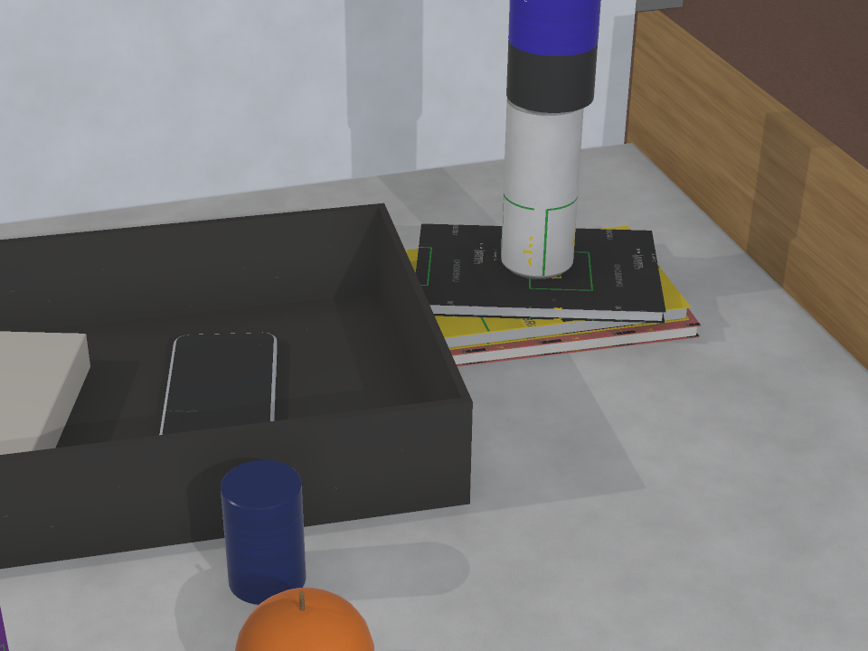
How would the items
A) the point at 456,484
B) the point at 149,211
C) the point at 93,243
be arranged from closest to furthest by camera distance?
the point at 456,484, the point at 93,243, the point at 149,211

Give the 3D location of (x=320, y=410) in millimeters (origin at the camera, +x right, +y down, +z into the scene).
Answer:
(-75, 56, 960)

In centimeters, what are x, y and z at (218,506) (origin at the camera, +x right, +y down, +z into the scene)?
(-12.4, 10.5, 84.1)

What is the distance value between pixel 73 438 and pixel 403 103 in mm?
507

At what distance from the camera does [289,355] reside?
101.7 centimetres

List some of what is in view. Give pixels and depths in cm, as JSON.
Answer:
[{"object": "phone", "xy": [220, 382], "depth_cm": 97.3}, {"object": "can", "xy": [540, 191], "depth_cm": 101.3}]

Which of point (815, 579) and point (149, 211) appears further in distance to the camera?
point (149, 211)

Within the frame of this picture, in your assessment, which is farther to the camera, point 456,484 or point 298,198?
point 298,198

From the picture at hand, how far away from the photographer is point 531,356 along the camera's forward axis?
3.354 feet

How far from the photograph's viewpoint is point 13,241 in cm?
100.4

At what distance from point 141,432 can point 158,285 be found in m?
0.15

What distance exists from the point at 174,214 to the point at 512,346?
1.129 feet

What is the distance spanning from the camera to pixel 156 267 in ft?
3.41

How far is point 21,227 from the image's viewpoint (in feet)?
3.88

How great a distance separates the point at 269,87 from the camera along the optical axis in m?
1.26

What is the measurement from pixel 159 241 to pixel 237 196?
0.21 metres

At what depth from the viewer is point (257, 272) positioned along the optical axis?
3.474 feet

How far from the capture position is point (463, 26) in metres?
1.29
